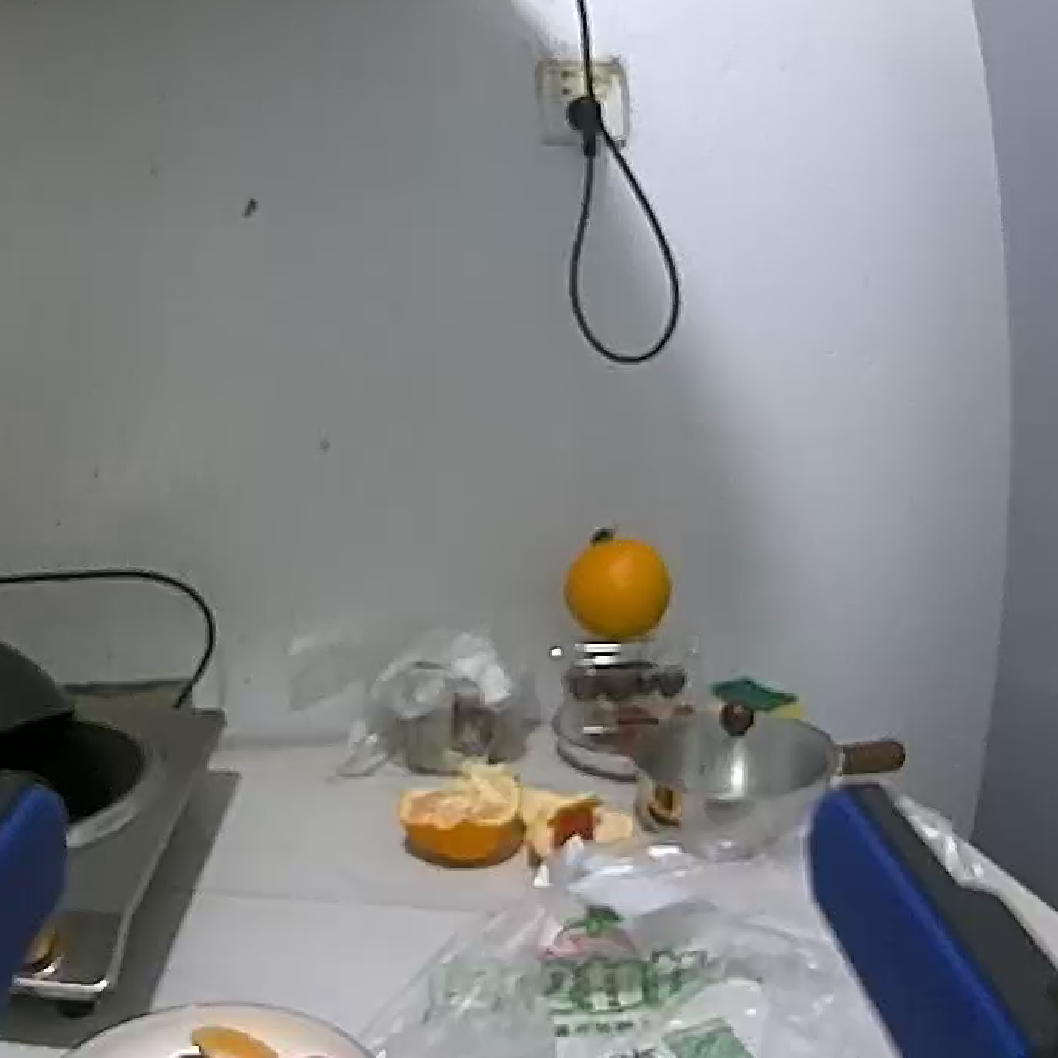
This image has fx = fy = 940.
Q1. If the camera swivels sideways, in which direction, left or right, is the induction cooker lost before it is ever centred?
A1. Right

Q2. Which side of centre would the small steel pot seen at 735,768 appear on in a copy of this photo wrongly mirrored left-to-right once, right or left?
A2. Left

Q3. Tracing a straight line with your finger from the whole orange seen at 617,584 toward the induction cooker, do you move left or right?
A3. Left

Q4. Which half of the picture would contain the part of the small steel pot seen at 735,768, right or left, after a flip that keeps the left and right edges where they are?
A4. Right

